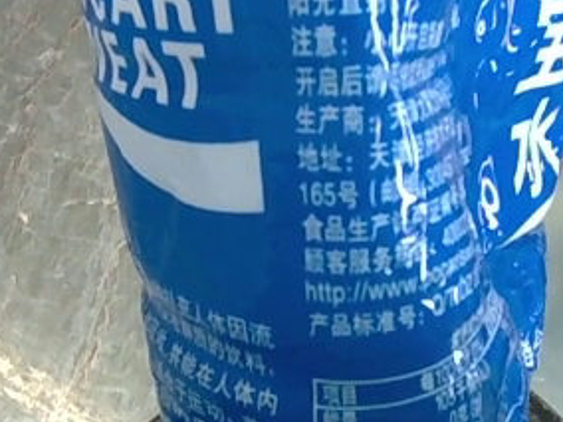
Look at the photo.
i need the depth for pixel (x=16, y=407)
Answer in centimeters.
34 centimeters

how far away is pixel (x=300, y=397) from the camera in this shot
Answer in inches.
3 inches

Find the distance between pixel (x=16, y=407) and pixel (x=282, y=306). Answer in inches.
12 inches

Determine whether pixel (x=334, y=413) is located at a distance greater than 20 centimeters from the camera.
No

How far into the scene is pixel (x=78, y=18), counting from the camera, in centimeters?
41 centimeters

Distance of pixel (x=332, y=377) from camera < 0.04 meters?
No

